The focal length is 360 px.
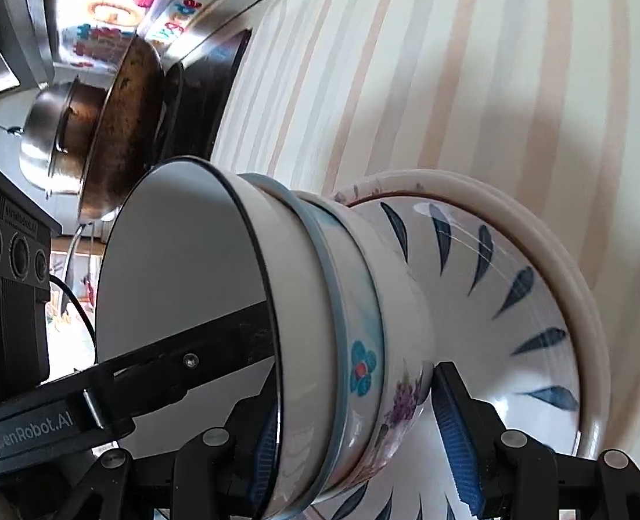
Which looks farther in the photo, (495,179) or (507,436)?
(495,179)

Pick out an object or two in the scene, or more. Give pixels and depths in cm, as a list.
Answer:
- flower-painted bowl (401, 359): 9.5 cm
- blue-leaf plate (517, 289): 11.5 cm

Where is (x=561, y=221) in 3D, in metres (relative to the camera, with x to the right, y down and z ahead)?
(0.096, -0.017, 0.120)

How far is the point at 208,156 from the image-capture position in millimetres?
429

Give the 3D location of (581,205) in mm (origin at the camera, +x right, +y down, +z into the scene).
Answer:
(102, -23, 113)

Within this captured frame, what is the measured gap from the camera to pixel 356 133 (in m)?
0.217

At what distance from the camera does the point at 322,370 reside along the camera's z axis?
0.076 m

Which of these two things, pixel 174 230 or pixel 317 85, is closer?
pixel 174 230

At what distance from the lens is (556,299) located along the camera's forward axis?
0.100 meters

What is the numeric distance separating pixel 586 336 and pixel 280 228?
0.327 ft

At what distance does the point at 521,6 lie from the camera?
129 mm

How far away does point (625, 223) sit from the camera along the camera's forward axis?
0.322 ft

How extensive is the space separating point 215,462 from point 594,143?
0.167 m

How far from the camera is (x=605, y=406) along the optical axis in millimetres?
84

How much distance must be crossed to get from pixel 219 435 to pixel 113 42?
2.950 feet

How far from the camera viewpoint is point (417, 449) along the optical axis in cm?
15.2

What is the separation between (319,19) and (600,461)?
0.353 meters

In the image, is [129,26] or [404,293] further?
[129,26]
